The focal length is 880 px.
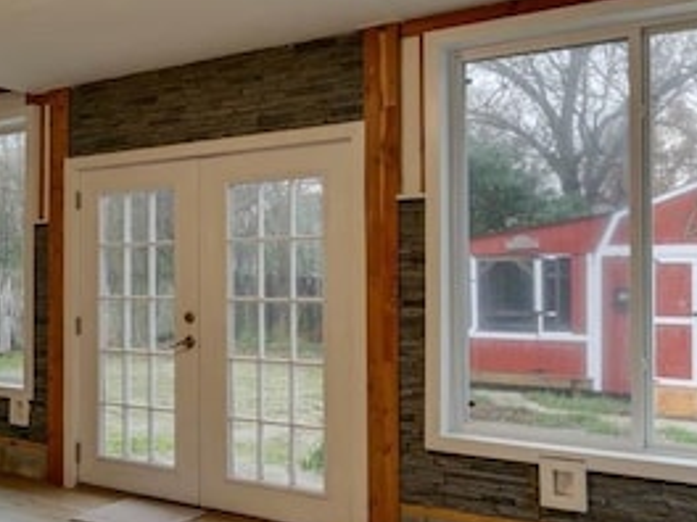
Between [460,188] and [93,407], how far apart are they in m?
2.47

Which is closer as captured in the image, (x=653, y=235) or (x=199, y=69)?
(x=653, y=235)

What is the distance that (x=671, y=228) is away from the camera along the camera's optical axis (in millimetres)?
3795

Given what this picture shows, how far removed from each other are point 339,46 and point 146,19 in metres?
0.94

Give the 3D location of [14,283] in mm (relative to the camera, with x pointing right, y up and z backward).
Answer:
(-2146, -146, -5365)

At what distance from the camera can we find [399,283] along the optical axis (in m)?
4.14

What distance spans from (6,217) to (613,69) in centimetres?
365

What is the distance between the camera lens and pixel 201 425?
4.65 m

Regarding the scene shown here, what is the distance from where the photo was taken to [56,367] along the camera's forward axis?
5053 mm

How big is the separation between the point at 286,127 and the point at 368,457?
1.65 meters

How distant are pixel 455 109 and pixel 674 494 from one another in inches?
71.3

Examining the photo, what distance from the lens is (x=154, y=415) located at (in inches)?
191

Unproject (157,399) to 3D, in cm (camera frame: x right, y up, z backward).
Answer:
(-108, -79, -484)

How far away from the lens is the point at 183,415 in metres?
4.71

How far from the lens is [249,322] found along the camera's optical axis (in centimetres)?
456

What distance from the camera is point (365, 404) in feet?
13.8

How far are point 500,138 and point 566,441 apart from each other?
133 centimetres

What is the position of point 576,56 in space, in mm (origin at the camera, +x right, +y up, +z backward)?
(919, 857, -3981)

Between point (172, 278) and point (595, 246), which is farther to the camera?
point (172, 278)

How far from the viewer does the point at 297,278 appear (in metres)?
4.45
